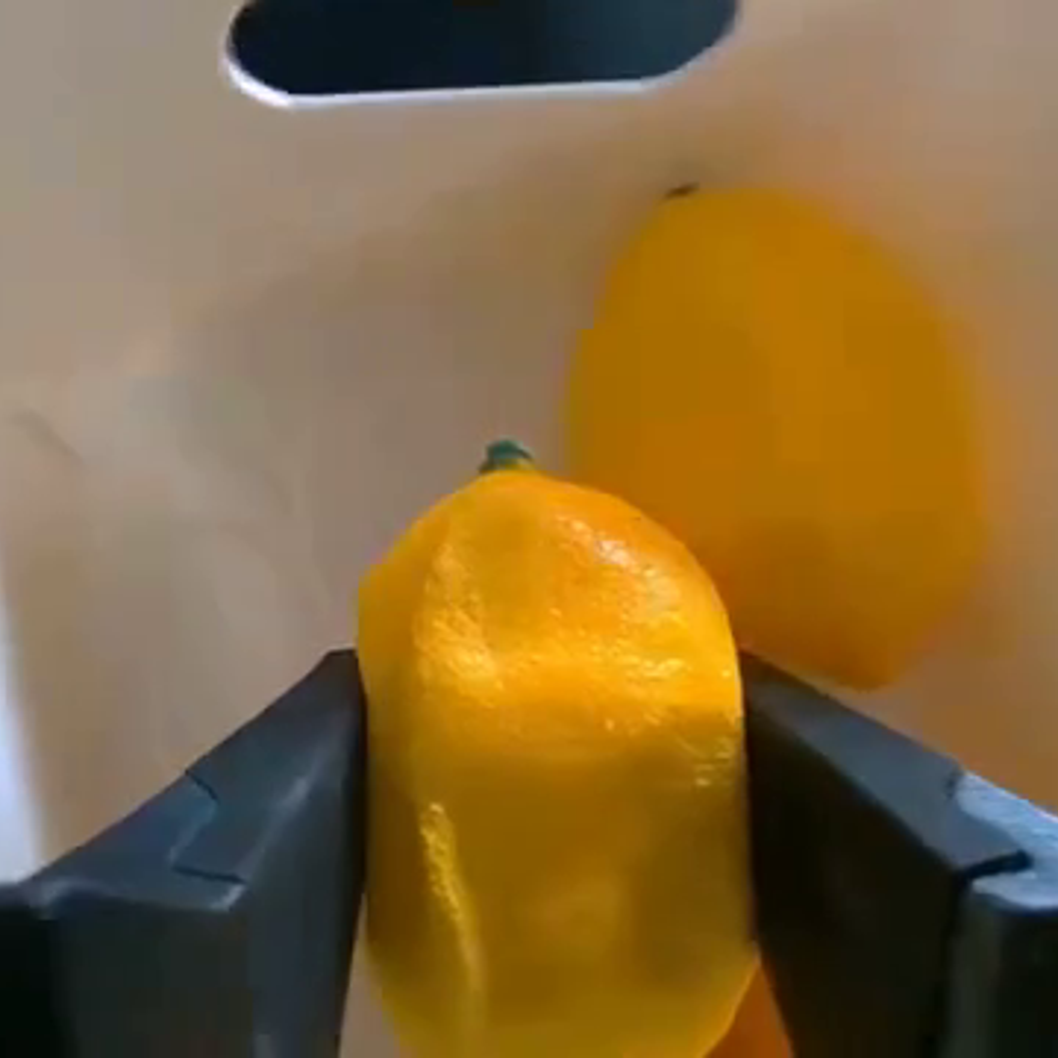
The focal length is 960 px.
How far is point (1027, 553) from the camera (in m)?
0.122
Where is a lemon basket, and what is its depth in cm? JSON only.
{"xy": [189, 295], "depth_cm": 13.8}
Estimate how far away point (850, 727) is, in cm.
8.4
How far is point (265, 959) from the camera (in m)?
0.063
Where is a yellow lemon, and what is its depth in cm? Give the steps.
Location: (762, 401)
Endpoints: (621, 253), (956, 594)
Apparent size = sqrt((956 - 621)^2 + (594 - 253)^2) = 478 px
Real size ≈ 6.6 cm
Depth = focal length * real size / apparent size = 960 * 6.6 / 478 = 13.3 cm
